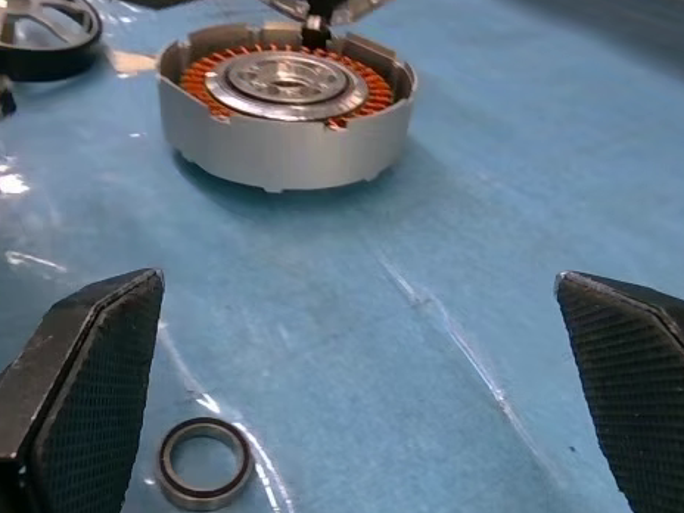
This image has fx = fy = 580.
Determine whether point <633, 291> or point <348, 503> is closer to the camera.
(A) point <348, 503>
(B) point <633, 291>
B
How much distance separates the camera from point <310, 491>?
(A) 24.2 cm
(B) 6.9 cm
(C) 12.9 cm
C
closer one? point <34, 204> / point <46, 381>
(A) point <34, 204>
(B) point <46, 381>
B
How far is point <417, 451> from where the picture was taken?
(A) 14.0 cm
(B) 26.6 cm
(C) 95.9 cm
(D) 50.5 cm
A
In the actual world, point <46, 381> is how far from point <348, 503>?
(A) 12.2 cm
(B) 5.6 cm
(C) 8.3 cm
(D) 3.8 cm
C
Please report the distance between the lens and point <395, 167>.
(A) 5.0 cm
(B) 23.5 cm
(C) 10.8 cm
B
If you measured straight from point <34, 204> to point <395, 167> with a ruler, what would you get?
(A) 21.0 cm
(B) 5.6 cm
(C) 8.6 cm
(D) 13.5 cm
D
